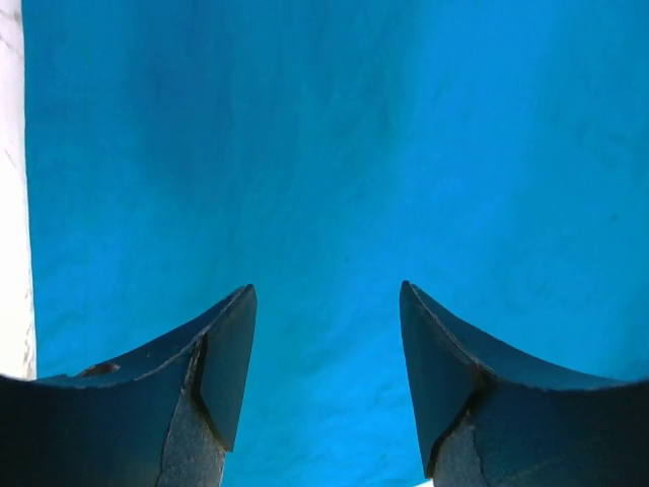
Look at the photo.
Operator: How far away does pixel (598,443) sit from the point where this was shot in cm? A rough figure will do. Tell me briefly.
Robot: Somewhere near 4 centimeters.
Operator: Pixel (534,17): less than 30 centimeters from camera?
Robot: yes
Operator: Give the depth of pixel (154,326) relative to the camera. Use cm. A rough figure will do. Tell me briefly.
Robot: About 21 centimeters.
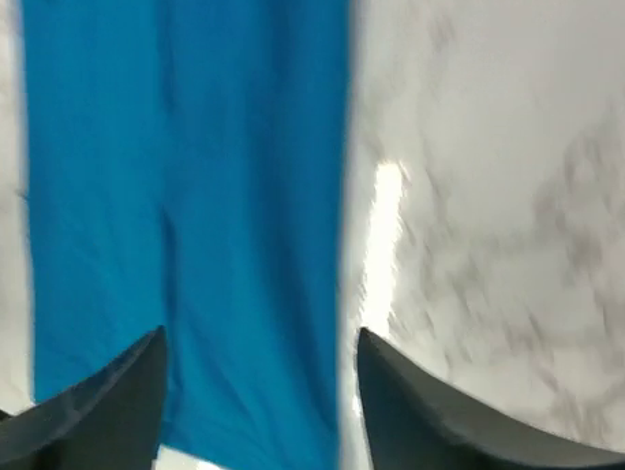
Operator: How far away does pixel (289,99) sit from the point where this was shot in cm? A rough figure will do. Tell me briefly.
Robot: Somewhere near 22 centimeters.
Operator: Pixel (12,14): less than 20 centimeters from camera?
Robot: no
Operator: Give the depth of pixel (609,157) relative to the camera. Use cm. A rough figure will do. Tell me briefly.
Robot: About 18 centimeters.
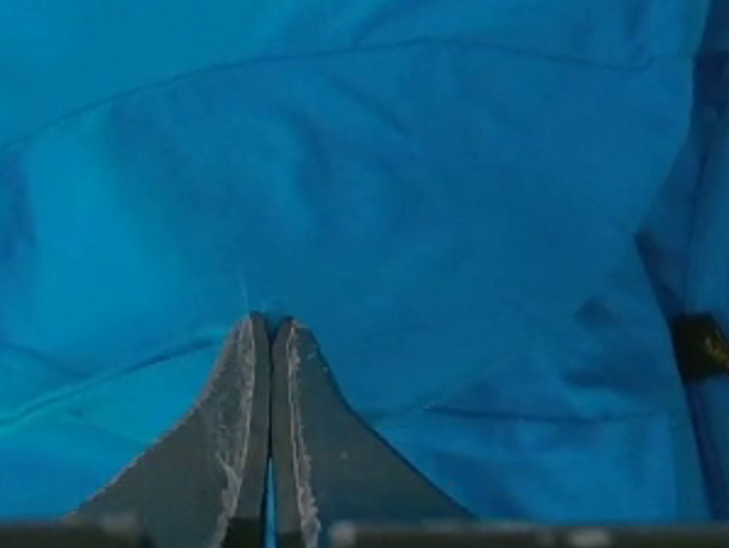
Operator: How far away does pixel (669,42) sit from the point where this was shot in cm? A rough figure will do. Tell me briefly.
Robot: Somewhere near 26 centimeters.
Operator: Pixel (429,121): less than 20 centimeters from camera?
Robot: no
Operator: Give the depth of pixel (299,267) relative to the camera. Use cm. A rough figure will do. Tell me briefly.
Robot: About 28 centimeters.
